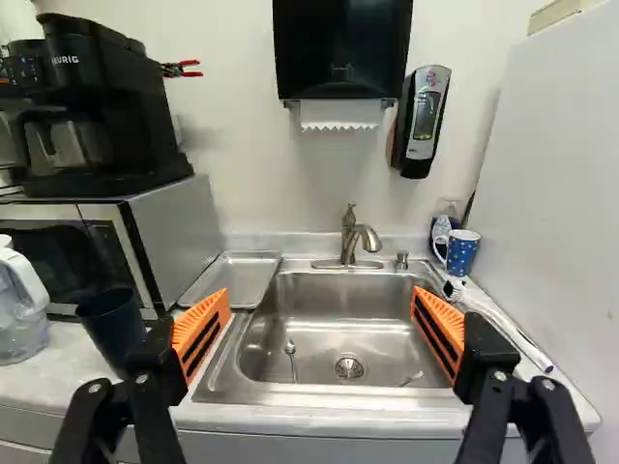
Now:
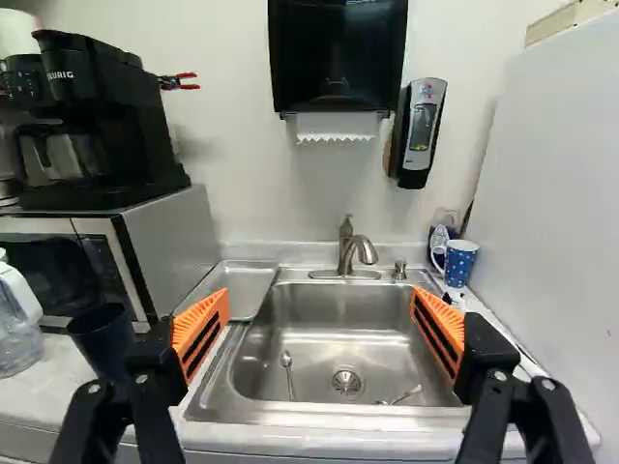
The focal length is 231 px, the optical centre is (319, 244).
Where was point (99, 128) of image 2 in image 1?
[102, 115]
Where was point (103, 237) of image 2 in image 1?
[110, 223]
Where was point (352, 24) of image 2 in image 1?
[355, 10]
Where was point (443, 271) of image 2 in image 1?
[445, 260]
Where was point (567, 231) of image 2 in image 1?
[568, 218]
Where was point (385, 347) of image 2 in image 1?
[387, 335]
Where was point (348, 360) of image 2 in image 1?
[350, 348]
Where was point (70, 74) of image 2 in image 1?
[75, 59]
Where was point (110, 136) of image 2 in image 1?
[114, 124]
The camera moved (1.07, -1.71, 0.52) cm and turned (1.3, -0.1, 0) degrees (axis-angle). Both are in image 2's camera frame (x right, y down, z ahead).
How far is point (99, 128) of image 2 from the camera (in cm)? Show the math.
In image 1: (102, 115)
Lens distortion: small
With the camera's turn undone = (102, 115) rotated by (-1.3, 0.1, 0) degrees = (105, 122)
Parallax in x = 105 − 99 = 6 px, too small to triangulate
Estimated depth ≈ 51.6 cm
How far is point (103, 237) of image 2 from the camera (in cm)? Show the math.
In image 1: (110, 223)
Lens distortion: small
With the camera's turn undone = (110, 223) rotated by (-1.3, 0.1, 0) degrees = (111, 228)
Parallax in y = 228 − 237 = -9 px, too small to triangulate
Estimated depth ≈ 45.4 cm
